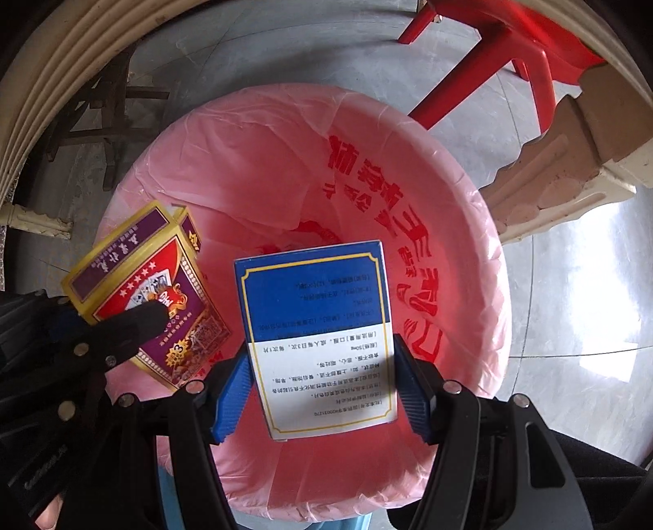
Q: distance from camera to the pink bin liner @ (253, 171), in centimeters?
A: 18.0 cm
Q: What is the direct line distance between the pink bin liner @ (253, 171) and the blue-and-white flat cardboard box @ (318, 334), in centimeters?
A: 14.3 cm
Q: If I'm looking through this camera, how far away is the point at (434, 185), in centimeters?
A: 10.5 cm
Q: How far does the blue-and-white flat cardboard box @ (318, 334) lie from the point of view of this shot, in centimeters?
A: 9.8 cm
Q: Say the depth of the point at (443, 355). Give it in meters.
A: 0.114 m
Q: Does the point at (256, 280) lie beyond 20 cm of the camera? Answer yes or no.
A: no
